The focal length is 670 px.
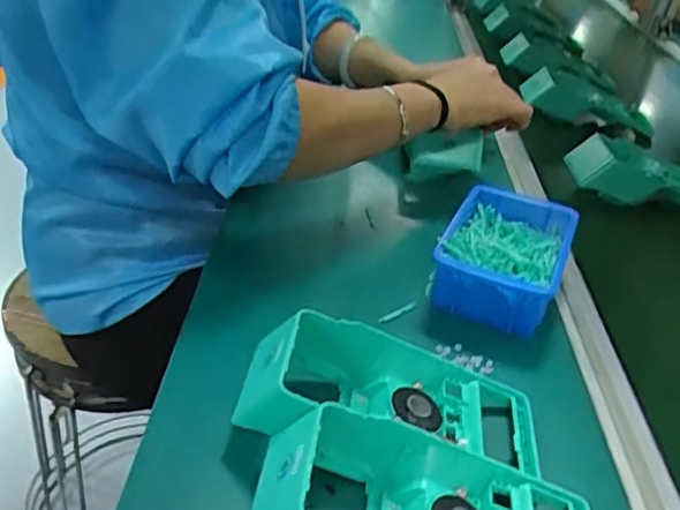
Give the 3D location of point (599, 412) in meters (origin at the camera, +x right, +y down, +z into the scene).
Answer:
(0.181, 0.110, 0.469)

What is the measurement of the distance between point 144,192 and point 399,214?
0.26 m

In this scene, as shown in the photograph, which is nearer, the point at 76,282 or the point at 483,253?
the point at 483,253

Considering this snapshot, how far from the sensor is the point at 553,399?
478 mm

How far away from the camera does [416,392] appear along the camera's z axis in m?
0.44

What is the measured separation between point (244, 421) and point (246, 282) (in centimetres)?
15.8

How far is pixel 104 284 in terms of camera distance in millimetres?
696

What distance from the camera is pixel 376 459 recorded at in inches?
15.40

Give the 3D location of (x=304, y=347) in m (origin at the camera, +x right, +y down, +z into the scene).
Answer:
(-0.024, 0.063, 0.459)

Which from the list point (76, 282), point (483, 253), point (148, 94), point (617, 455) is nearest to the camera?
point (617, 455)

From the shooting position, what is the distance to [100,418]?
1.19 metres

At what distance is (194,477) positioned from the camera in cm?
38.9

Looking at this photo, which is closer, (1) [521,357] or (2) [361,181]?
(1) [521,357]

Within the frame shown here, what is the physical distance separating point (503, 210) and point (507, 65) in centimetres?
54.9

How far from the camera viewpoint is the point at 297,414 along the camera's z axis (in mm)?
389

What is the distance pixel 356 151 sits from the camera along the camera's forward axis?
0.58 meters

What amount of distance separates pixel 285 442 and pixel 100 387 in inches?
19.72

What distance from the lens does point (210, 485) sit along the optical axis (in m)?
0.39

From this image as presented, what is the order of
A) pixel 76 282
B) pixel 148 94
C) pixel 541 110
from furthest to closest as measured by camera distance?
pixel 541 110, pixel 76 282, pixel 148 94

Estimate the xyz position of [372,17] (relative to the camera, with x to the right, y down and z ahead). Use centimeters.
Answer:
(9.7, -70.2, 199.4)

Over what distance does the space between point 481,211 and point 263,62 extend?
0.808ft

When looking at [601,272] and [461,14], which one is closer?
[601,272]

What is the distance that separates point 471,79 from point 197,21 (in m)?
0.32
